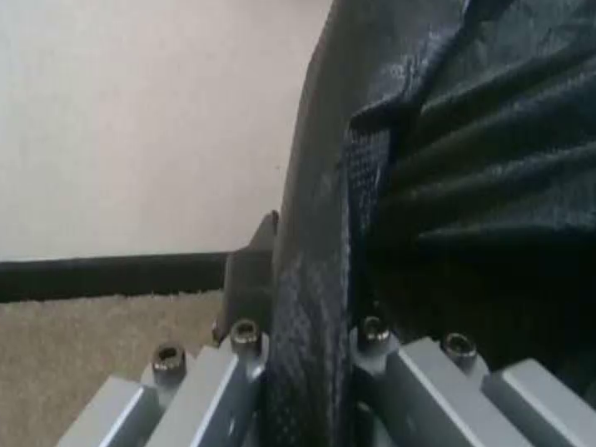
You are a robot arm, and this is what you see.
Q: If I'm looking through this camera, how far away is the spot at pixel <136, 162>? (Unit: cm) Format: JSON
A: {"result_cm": 47.1}
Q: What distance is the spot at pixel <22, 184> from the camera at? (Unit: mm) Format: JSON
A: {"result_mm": 444}
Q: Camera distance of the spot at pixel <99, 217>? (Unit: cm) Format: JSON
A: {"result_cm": 49.9}
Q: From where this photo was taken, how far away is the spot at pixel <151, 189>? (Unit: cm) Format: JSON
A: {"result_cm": 49.7}
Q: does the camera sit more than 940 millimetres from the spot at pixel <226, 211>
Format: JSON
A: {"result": false}
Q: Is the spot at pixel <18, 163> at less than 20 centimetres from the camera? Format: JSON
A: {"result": false}
